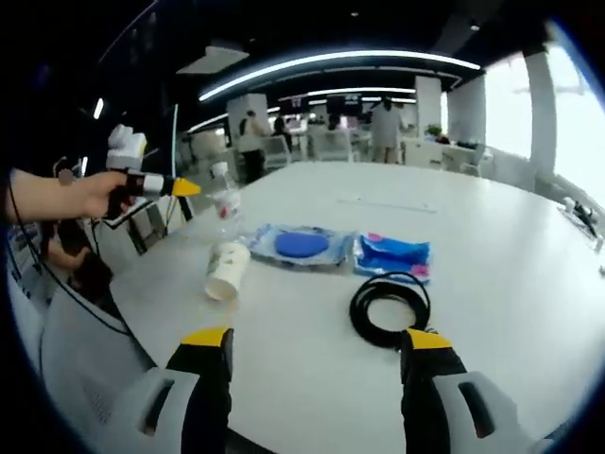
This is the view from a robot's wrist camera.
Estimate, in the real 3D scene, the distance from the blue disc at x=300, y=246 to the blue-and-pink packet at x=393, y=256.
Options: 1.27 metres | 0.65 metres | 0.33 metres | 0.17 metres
0.17 metres
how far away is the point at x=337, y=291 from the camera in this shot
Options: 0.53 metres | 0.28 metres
0.28 metres
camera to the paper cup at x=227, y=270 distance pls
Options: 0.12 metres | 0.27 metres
0.27 metres
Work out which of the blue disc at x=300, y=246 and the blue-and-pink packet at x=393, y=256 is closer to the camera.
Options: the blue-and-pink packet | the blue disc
the blue-and-pink packet
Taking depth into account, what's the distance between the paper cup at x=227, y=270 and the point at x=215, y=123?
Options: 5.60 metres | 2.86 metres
5.60 metres
